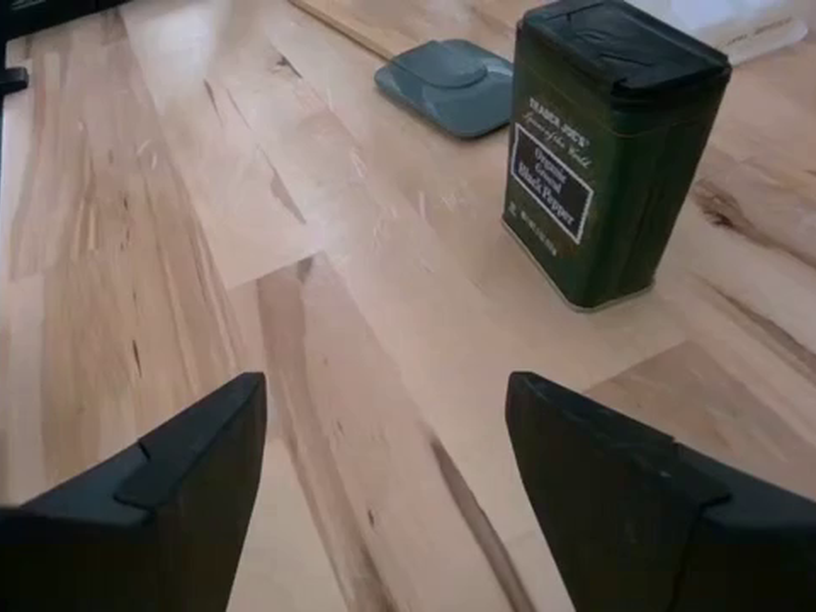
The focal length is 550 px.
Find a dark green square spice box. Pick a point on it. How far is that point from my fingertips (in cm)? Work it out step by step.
Where the fingertips would meet: at (396, 398), depth ≈ 10.9 cm
Dark green square spice box: at (623, 79), depth ≈ 13.4 cm
Ahead = object depth - fingertip depth = 13.4 - 10.9 = 2.5 cm
Right of the fingertips ≈ 5.8 cm
Down from the fingertips ≈ -7.4 cm
Straight-line distance = √(ahead² + right² + down²) = √(2.5² + 5.8² + (-7.4)²) = 9.7 cm
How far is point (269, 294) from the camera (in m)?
0.22
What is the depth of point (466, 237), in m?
0.22
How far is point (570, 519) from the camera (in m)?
0.08
